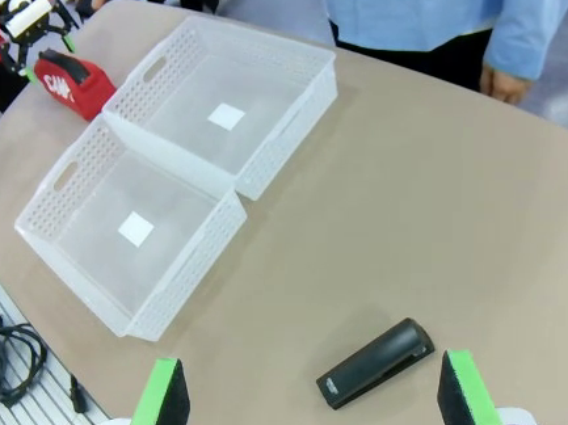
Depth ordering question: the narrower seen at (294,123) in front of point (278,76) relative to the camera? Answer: Yes
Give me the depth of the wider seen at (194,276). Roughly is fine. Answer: 55 cm
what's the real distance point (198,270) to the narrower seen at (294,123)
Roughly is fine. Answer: 21 cm
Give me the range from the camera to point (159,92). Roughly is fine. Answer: 73 cm
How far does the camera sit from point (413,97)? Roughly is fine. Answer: 61 cm
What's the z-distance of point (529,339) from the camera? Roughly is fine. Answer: 43 cm
